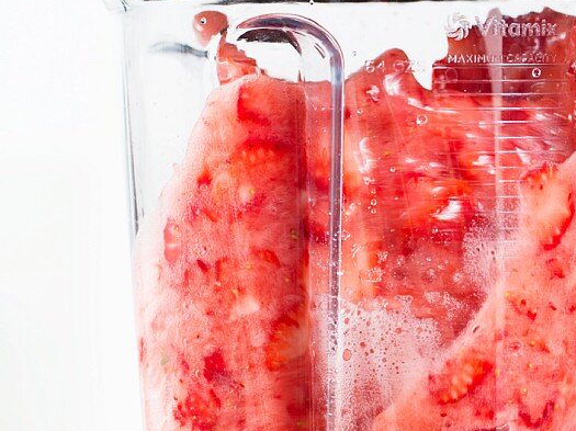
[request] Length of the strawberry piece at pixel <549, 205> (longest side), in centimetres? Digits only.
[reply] 2.4
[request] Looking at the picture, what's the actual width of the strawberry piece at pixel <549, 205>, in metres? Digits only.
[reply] 0.015
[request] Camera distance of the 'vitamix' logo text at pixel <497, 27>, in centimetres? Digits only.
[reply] 64.7
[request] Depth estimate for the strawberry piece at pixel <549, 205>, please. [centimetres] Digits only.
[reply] 64.7
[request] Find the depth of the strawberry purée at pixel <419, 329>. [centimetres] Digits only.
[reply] 64.2
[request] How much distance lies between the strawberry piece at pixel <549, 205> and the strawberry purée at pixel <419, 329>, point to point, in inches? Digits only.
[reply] 2.1
